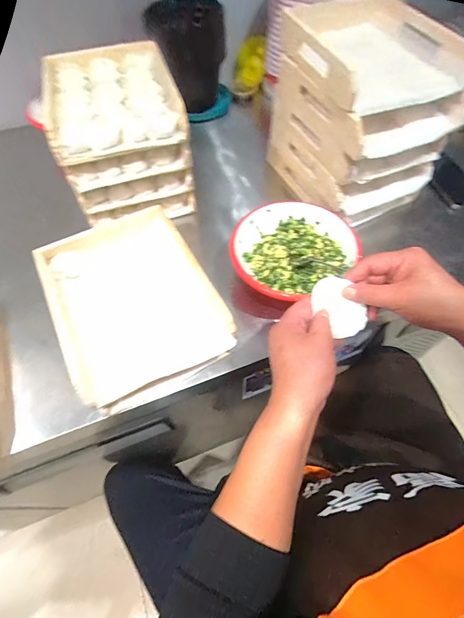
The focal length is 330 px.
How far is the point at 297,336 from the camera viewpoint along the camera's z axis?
13.70 inches

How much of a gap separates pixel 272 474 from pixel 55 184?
0.69 m

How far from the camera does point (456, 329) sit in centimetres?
34.9

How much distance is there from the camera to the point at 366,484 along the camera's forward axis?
33.8cm

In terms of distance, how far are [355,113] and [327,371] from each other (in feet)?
1.20

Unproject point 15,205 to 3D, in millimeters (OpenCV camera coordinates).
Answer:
(-459, -220, 691)

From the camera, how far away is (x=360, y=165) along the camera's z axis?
49.7 cm

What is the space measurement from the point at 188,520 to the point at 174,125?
644mm

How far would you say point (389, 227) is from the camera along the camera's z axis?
2.033ft

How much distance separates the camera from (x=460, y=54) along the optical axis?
0.48 metres

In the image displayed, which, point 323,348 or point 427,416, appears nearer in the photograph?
point 323,348

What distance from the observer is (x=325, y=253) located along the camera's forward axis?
1.696 feet

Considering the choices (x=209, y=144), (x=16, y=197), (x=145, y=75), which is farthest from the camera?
(x=209, y=144)

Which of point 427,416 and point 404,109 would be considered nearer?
point 404,109

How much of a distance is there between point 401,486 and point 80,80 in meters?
0.76

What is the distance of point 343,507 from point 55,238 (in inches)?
28.19

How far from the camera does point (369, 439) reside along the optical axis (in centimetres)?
55.0

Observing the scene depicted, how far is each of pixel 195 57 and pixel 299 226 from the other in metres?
0.51

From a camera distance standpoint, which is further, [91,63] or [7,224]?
[7,224]

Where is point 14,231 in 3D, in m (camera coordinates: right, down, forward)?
(-0.475, -0.170, 0.713)

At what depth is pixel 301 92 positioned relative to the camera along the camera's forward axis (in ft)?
1.80

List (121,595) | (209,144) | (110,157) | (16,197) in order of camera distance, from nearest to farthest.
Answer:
(110,157), (16,197), (209,144), (121,595)

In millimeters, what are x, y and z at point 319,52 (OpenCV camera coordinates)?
(128, -373, 475)
